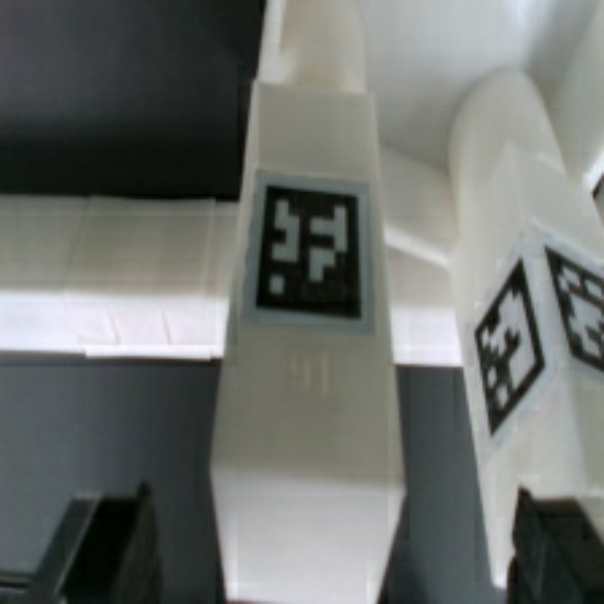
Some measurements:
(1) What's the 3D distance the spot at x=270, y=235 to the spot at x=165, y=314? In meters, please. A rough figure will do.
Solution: 0.09 meters.
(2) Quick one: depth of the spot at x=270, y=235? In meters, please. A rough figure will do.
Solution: 0.09 meters.
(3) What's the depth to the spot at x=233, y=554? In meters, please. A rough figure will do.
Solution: 0.08 meters.
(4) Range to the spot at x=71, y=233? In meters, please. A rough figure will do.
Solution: 0.17 meters.
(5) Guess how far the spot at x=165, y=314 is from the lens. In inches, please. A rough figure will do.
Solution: 6 inches.
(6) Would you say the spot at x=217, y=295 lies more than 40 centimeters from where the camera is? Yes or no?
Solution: No.
